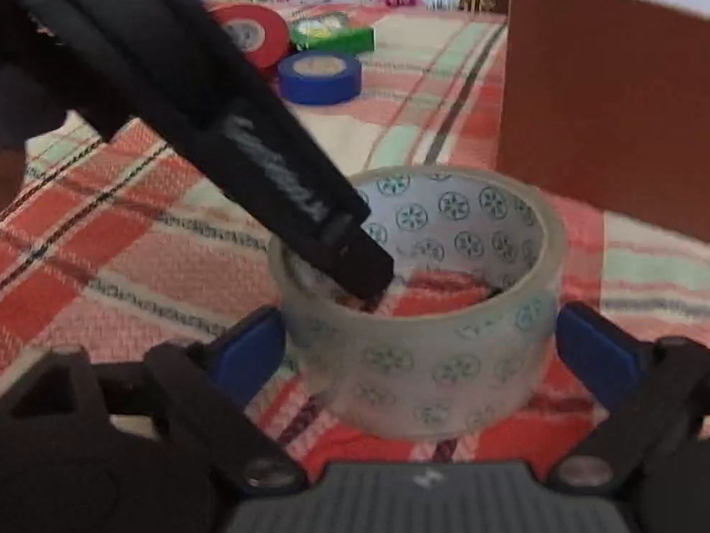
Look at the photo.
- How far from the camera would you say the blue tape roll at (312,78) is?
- 31.8 centimetres
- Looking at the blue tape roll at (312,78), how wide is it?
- 5.2 centimetres
